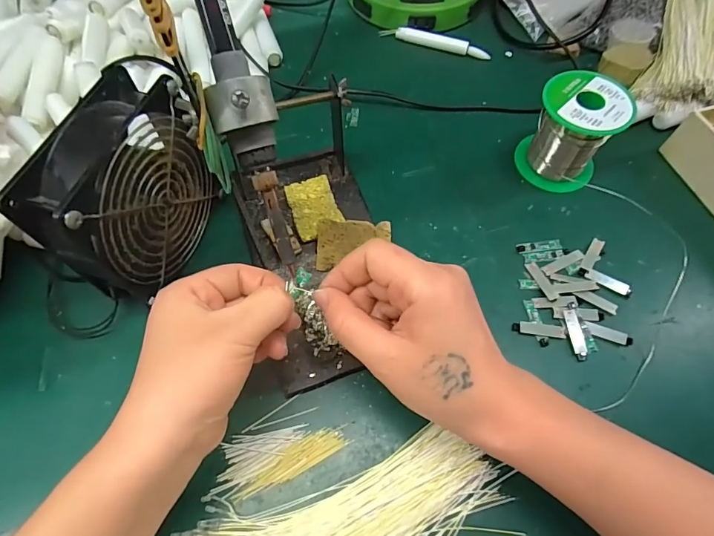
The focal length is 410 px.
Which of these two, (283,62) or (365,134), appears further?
(283,62)

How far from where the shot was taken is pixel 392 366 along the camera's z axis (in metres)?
0.206

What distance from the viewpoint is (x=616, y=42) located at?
14.74 inches

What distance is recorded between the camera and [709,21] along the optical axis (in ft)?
1.183

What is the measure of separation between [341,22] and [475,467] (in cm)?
45.2

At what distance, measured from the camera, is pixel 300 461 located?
0.259 m

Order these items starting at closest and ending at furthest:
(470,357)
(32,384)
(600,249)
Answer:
(470,357), (32,384), (600,249)

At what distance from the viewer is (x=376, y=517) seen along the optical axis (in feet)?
0.790

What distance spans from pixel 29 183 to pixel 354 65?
309mm

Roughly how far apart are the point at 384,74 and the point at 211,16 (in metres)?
0.265

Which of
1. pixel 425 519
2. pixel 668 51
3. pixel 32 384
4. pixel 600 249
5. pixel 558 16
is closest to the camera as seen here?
pixel 425 519

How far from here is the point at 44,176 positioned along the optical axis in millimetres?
227

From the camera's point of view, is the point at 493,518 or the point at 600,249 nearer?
the point at 493,518

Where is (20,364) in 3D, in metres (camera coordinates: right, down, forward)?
(-0.234, 0.067, 0.288)

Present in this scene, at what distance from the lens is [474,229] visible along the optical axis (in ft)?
1.120

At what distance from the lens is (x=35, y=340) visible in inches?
11.55

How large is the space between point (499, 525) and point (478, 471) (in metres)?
0.031

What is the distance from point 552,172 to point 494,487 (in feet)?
0.845

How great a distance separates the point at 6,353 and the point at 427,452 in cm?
29.7

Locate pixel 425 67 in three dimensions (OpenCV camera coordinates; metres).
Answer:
(0.071, -0.207, 0.428)

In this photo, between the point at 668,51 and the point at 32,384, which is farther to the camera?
the point at 668,51

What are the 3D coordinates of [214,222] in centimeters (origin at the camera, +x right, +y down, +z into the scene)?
(-11.7, -3.8, 34.1)

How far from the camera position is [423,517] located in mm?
244
